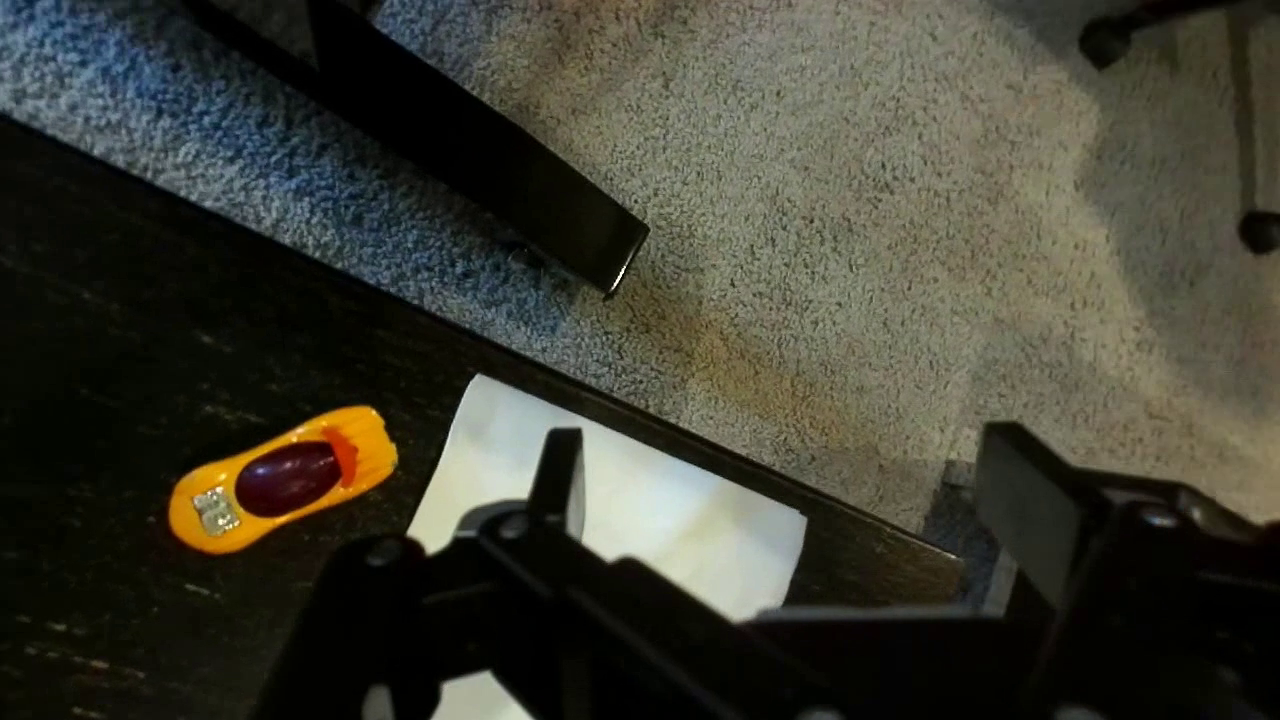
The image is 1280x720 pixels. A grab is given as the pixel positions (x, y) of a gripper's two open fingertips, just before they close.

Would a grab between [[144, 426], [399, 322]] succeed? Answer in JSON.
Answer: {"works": false, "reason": "misses"}

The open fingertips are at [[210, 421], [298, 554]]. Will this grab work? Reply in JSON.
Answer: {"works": true}

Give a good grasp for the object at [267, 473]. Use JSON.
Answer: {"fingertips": [[257, 408], [317, 540]]}

